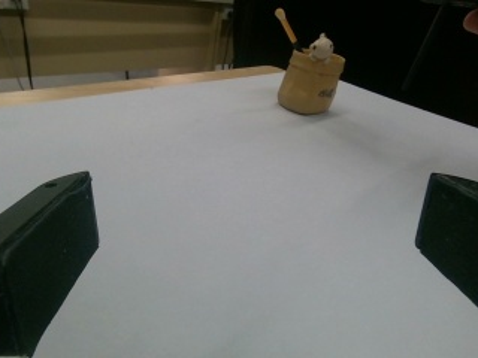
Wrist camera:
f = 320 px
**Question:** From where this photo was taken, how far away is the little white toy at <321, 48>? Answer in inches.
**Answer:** 16.0 in

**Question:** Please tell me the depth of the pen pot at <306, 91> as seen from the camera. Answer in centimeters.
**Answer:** 43.9 cm

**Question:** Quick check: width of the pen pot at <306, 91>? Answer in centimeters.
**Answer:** 7.4 cm

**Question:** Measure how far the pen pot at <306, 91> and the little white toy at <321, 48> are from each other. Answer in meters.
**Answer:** 0.057 m

